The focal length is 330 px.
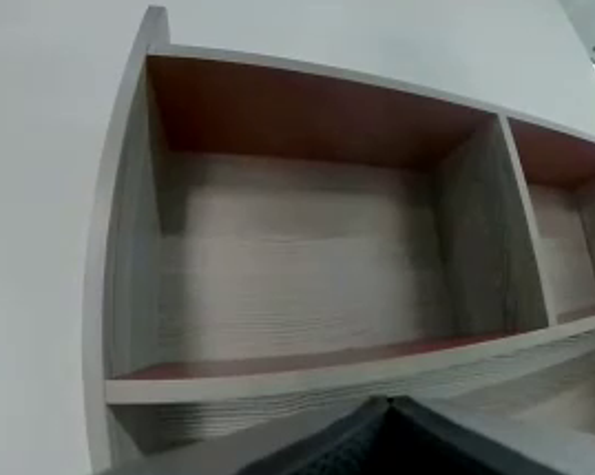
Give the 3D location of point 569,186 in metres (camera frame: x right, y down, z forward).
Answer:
(0.443, -0.088, 0.431)

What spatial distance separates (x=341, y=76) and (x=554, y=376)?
445mm

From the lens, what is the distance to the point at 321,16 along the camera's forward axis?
17.86 inches

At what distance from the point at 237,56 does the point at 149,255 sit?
16.9 cm

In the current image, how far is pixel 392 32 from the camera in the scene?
18.59 inches

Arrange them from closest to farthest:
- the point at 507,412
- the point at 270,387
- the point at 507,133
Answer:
1. the point at 270,387
2. the point at 507,133
3. the point at 507,412

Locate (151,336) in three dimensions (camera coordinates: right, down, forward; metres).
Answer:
(-0.119, 0.079, 0.265)

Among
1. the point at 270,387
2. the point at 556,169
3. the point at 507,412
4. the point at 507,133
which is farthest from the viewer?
the point at 556,169

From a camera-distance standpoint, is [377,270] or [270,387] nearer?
[270,387]

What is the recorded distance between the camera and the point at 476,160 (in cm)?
30.9

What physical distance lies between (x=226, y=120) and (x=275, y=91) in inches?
2.29

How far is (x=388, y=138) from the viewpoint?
0.33 meters

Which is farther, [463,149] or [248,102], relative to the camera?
[463,149]

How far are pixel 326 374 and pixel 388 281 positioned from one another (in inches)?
7.42

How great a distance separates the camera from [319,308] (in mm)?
324

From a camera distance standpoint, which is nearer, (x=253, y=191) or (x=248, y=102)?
(x=248, y=102)

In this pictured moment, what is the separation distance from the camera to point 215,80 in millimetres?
251

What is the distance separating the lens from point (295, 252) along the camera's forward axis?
1.107 feet

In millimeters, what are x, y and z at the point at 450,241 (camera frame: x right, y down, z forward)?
(173, 5, 354)

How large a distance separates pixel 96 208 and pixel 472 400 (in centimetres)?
38.1

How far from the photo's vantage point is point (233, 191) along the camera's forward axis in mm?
345

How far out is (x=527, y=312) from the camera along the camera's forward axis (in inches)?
9.53

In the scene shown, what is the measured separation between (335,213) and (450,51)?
38.5 centimetres
